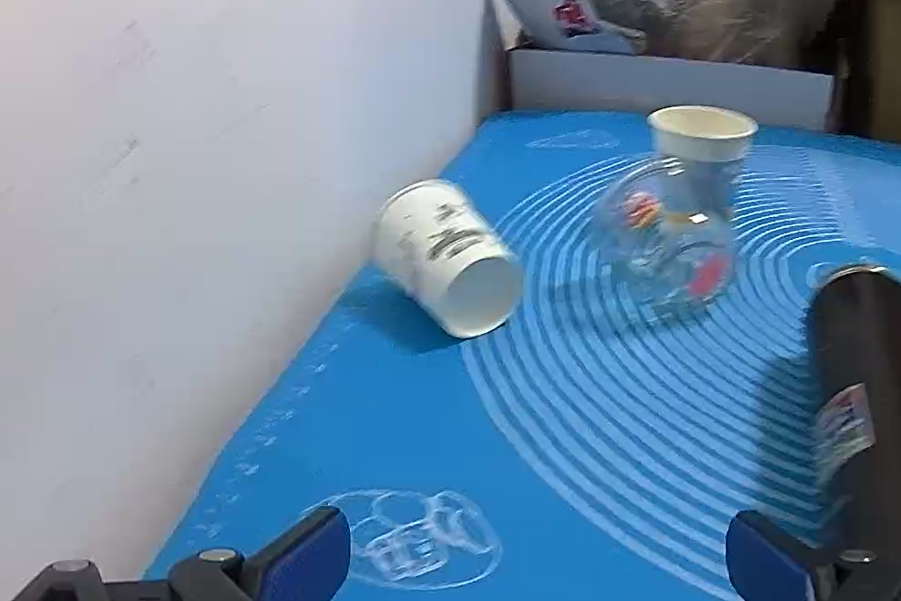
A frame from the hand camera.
Prompt: In the image, does the black tumbler located at x=891, y=419 appear up or down from the white paper cup located at x=449, y=259?
Response: Down.

Prompt: Does the white paper cup located at x=449, y=259 measure narrower than 8 centimetres? (Y/N)
Response: Y.

Prompt: Relative position in the image: is the white paper cup located at x=449, y=259 right or left of the black tumbler located at x=891, y=419?
Response: Left.

